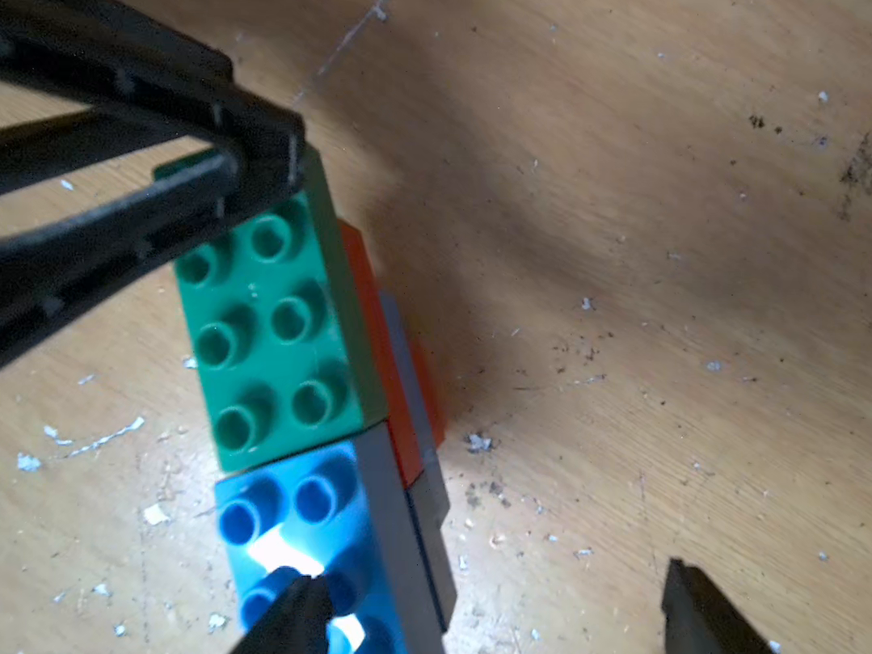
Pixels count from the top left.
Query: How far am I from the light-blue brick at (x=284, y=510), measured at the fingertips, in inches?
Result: 1.7 inches
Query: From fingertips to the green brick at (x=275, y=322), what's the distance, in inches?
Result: 2.5 inches
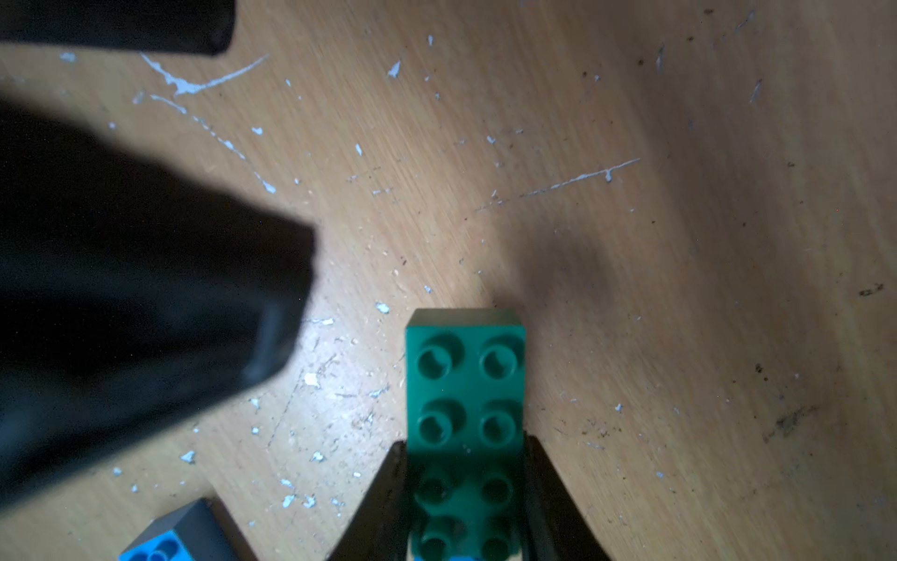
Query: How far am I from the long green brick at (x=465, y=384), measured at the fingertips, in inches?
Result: 1.2 inches
